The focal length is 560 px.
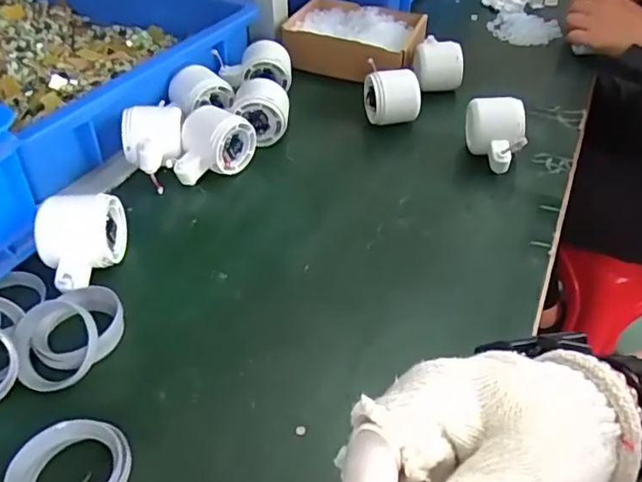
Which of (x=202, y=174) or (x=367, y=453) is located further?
(x=202, y=174)

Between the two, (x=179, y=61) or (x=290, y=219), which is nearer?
(x=290, y=219)

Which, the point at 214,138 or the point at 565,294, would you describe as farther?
the point at 565,294

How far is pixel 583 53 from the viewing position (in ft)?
2.64

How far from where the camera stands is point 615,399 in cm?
23.4

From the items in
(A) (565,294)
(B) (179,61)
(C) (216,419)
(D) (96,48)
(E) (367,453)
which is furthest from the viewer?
(A) (565,294)

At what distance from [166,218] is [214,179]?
6.0 centimetres

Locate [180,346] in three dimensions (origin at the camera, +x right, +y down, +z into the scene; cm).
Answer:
(-10.3, 7.7, 42.8)

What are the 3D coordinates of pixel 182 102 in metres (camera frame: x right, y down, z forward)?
(-0.150, -0.150, 0.617)

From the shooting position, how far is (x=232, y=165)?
0.57m

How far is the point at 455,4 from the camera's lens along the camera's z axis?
1021 millimetres

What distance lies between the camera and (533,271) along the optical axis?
1.549 ft

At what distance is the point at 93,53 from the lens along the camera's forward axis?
733 millimetres

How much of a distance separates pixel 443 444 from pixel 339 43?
59.6 centimetres

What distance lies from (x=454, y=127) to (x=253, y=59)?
25.7 cm

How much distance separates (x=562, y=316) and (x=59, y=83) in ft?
3.09

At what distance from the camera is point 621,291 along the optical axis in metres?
0.97

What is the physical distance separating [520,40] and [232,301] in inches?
27.00

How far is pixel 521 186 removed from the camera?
0.56 m

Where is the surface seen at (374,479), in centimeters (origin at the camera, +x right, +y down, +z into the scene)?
(1.9, 8.1, 19.4)

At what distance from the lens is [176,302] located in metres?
0.46

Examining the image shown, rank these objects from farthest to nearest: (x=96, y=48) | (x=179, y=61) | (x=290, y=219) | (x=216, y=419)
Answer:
(x=96, y=48) > (x=179, y=61) > (x=290, y=219) > (x=216, y=419)

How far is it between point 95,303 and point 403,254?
0.26m
